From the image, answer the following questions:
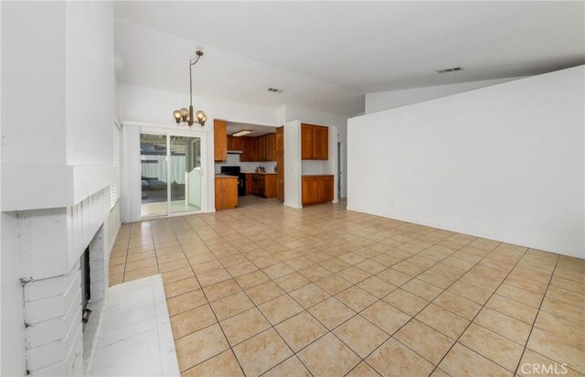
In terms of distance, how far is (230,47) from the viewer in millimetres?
3426

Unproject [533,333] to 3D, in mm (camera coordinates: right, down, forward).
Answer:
(1779, 1070, 1671)

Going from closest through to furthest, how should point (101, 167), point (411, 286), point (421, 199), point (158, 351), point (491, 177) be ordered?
1. point (101, 167)
2. point (158, 351)
3. point (411, 286)
4. point (491, 177)
5. point (421, 199)

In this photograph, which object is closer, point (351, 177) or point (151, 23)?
point (151, 23)

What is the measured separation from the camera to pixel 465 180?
4020 millimetres

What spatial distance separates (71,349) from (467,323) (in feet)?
8.12

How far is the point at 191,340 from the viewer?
5.29 feet

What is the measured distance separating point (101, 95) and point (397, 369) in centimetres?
272

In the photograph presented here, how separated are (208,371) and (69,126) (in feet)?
4.84

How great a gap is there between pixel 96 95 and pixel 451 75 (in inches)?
215

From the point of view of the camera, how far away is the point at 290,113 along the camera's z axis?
6828 mm

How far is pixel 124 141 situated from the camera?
188 inches

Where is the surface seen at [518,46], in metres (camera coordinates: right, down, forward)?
(3.16, -1.99, 3.16)

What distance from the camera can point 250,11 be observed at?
2.63 meters

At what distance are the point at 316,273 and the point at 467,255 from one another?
2171mm

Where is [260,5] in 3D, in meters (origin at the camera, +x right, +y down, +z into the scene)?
(-0.36, -2.04, 2.52)

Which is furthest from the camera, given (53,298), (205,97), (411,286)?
(205,97)

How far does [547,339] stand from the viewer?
1617 mm

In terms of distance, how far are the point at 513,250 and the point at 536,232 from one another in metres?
0.47

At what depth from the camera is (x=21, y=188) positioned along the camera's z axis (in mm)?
689

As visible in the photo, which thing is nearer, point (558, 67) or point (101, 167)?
point (101, 167)

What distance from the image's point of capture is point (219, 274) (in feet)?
8.48

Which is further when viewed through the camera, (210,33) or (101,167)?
(210,33)
